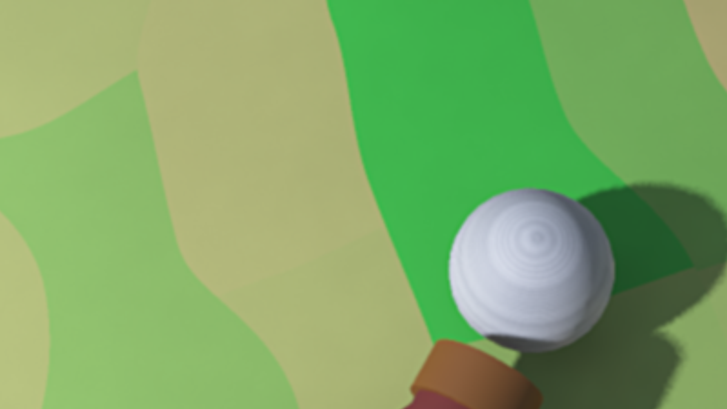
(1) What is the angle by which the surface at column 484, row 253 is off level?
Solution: 37 deg.
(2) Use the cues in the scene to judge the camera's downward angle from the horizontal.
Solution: 65 deg.
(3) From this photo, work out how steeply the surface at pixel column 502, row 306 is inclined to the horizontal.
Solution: 52 deg.
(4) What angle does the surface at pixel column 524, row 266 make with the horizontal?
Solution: 21 deg.
